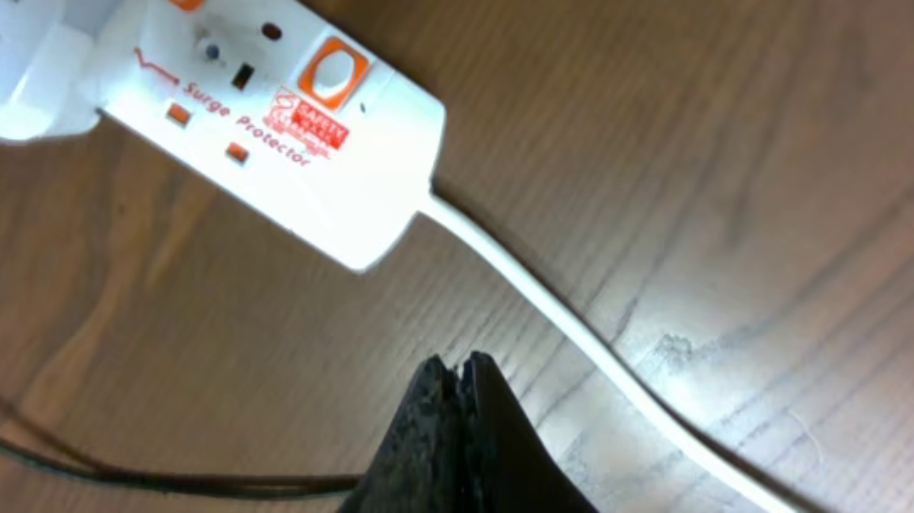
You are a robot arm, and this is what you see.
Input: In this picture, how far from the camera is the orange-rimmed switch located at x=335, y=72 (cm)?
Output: The z-distance from the camera to the orange-rimmed switch located at x=335, y=72 is 17.8 centimetres.
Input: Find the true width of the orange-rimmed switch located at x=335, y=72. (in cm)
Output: The width of the orange-rimmed switch located at x=335, y=72 is 1.6 centimetres.
